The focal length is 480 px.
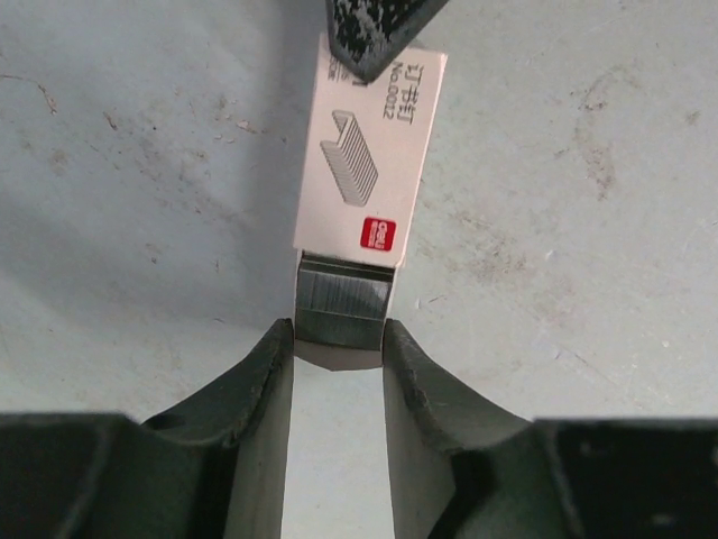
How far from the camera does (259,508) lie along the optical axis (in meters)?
0.076

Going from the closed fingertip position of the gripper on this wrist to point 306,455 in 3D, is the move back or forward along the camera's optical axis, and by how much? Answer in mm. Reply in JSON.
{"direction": "forward", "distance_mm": 19}

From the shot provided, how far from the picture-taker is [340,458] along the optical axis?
0.169m

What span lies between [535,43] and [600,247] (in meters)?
0.061

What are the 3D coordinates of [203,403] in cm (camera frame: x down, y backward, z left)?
(2.3, -8.2, 2.7)

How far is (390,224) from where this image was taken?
0.410 feet

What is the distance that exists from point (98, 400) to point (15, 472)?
15.1 centimetres

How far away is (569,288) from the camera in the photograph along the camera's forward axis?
0.148 meters

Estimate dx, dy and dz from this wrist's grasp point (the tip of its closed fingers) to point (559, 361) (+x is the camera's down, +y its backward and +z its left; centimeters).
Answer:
(1.1, -0.6, -7.0)

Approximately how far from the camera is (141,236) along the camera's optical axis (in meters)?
0.146

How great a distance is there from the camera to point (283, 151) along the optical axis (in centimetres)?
13.7

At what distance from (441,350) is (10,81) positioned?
149mm

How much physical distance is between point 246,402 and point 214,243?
0.244ft

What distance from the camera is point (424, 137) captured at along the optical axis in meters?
0.118

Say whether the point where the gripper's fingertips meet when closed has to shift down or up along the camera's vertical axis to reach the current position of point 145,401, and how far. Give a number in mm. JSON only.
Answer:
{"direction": "down", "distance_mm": 27}

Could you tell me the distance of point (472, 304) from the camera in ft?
0.492

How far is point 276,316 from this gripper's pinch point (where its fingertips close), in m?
0.021

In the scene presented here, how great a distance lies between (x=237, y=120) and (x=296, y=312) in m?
0.056

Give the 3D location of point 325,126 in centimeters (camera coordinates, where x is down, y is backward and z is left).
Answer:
(-3.5, -11.8, 0.8)

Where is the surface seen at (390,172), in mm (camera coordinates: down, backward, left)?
(-24, -121, -8)

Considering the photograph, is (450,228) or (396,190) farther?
(450,228)

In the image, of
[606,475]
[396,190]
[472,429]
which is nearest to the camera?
[606,475]

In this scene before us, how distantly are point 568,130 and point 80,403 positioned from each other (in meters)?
0.179

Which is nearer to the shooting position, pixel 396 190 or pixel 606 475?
pixel 606 475

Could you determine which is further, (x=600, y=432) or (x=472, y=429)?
(x=472, y=429)

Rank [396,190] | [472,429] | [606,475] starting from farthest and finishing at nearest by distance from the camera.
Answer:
[396,190] > [472,429] > [606,475]

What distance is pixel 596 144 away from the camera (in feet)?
0.442
